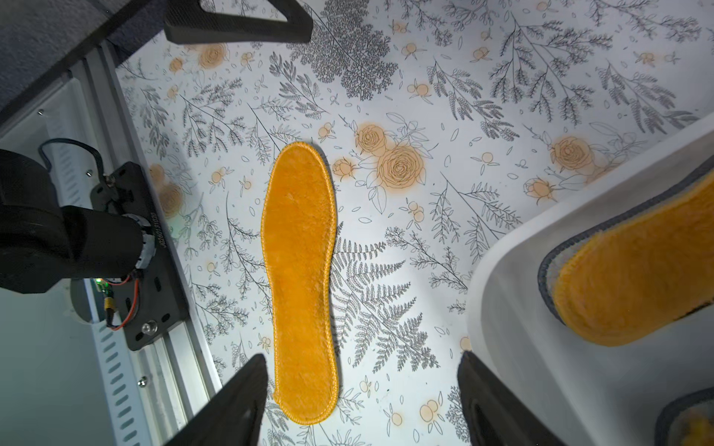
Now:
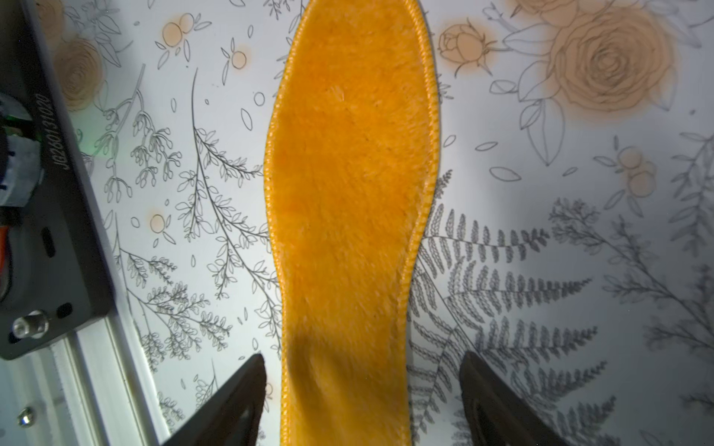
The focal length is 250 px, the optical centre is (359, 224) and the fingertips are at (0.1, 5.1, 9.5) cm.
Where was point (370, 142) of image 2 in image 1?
[305, 215]
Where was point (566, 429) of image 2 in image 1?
[404, 332]
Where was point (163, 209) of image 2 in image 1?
[213, 259]
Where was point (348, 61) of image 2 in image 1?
[294, 182]
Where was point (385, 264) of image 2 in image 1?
[315, 267]
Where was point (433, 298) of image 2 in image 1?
[340, 281]
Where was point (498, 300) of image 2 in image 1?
[368, 277]
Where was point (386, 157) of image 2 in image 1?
[312, 220]
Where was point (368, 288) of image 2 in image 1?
[308, 278]
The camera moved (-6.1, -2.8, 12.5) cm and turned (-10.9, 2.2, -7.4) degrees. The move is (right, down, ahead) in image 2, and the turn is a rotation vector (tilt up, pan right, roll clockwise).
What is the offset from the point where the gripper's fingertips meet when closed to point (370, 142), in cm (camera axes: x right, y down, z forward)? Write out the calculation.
Same point in image 1: (305, 215)
Lens distortion: small
Without the rotation = (305, 215) rotated by (10.9, -2.2, 7.4) degrees = (298, 158)
Parallax in x = 298 − 370 = -72 px
Pixels from centre = 298 − 359 = -61 px
Depth = (focal length × move right − pixels from centre × move ahead) ÷ parallax = (250 × (-6.1) − (-61) × 12.5) ÷ (-72) = (-1525 − (-762.5)) ÷ (-72) = -762.5 ÷ (-72) = 10.6 cm
Right of the camera ≈ 0.5 cm
Down from the camera ≈ -3.2 cm
From the fingertips = (right, down, depth) − fingertips = (0.5, -3.2, 10.6) − (0.1, 5.1, 9.5) = (0.4, -8.3, 1.1) cm
Between the fingers? no
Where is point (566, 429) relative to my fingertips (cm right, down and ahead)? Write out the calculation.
Same point in image 1: (404, 332)
Lens distortion: small
Without the rotation = (404, 332) rotated by (10.9, -2.2, 7.4) degrees = (381, 283)
Parallax in x = 381 − 566 = -185 px
Pixels from centre = 381 − 359 = 22 px
Depth = (focal length × move right − pixels from centre × move ahead) ÷ parallax = (250 × (-6.1) − 22 × 12.5) ÷ (-185) = (-1525 − 275) ÷ (-185) = -1800 ÷ (-185) = 9.7 cm
Right of the camera ≈ 8.1 cm
Down from the camera ≈ 7.4 cm
From the fingertips = (right, down, depth) − fingertips = (8.1, 7.4, 9.7) − (0.1, 5.1, 9.5) = (8.0, 2.3, 0.2) cm
Between the fingers? no
